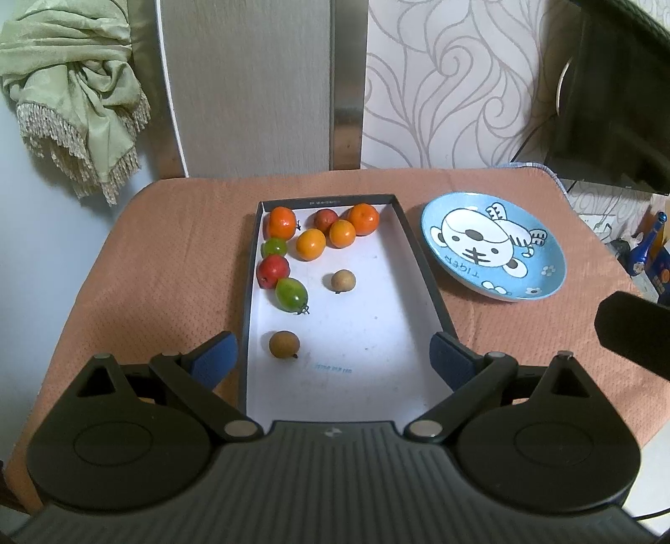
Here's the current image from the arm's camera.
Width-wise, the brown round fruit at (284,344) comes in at 3 centimeters.
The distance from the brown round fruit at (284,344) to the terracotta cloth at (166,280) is 18 centimeters.
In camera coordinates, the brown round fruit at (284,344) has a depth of 26 centimeters.
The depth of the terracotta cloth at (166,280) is 34 centimeters.
